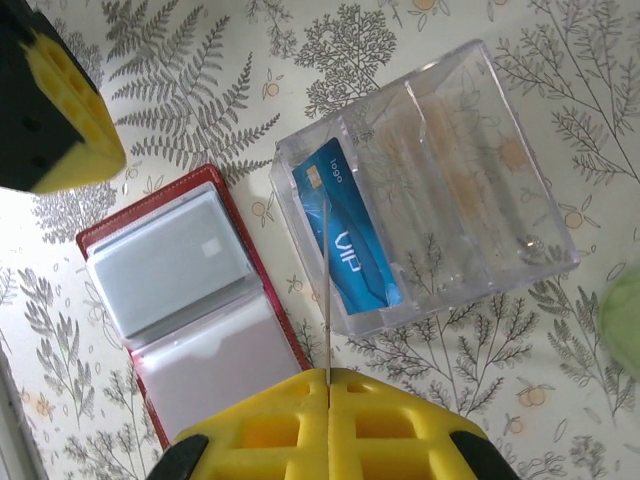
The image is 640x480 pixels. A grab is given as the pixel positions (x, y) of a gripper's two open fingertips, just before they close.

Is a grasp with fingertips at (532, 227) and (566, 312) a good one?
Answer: Yes

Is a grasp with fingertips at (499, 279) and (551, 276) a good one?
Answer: No

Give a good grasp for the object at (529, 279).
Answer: [[516, 254], [535, 301]]

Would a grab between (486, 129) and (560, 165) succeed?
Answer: No

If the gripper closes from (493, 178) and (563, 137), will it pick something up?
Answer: Yes

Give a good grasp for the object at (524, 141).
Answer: [[500, 157], [547, 137]]

